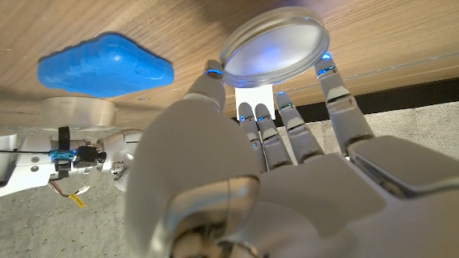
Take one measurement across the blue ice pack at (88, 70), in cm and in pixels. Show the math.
Physical size ≈ 12.6 cm
Endpoints: (40, 82), (153, 55)
Apparent size = sqrt((153 - 40)^2 + (82 - 55)^2) = 116 px
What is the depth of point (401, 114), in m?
0.468
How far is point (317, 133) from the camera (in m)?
0.585
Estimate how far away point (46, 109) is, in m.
0.327
